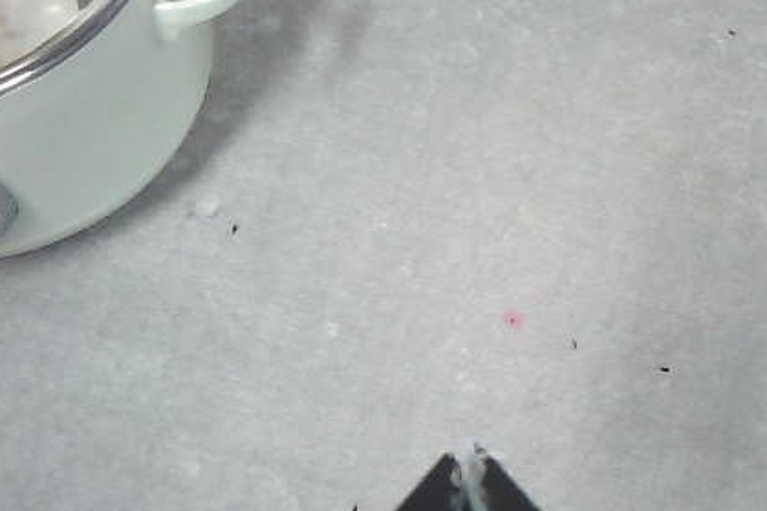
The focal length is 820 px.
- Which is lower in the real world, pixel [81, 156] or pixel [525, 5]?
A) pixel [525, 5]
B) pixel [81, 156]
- A
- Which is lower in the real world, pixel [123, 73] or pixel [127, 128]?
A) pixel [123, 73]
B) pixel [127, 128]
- B
